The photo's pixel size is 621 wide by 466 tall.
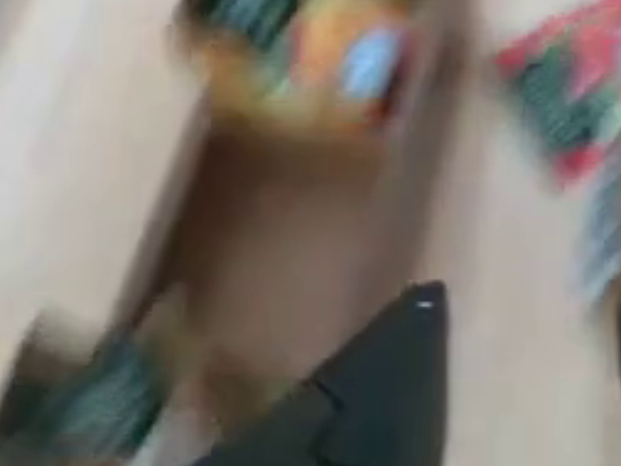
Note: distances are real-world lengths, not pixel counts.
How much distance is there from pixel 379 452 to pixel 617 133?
0.803 feet

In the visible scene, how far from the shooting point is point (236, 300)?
0.974ft

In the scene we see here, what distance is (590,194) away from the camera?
0.275 metres

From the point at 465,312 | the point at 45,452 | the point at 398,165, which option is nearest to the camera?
the point at 45,452

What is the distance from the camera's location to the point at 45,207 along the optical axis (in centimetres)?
34.3

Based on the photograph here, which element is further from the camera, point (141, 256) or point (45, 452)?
point (141, 256)

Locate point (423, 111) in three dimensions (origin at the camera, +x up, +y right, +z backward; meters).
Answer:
(0.041, 0.038, -0.261)

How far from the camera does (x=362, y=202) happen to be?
0.957ft

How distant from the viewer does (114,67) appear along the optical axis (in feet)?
1.184

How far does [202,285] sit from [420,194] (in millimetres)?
84

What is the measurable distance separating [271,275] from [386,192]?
6.8cm

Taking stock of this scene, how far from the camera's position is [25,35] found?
0.383 meters

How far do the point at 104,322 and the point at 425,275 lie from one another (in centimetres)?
12.1

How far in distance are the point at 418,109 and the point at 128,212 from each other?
0.133m

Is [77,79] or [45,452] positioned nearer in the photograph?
[45,452]

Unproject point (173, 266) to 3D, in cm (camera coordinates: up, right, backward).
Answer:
(-1.0, -4.3, -27.2)

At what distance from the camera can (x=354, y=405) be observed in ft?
0.233

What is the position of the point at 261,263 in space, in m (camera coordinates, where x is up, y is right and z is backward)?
(-0.011, -0.017, -0.299)

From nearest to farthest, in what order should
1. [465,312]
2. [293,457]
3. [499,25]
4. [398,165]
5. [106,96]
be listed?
1. [293,457]
2. [398,165]
3. [465,312]
4. [499,25]
5. [106,96]

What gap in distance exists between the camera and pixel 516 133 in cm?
29.3

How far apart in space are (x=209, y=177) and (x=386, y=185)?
6.7cm

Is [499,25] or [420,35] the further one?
[499,25]

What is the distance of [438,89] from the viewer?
272mm
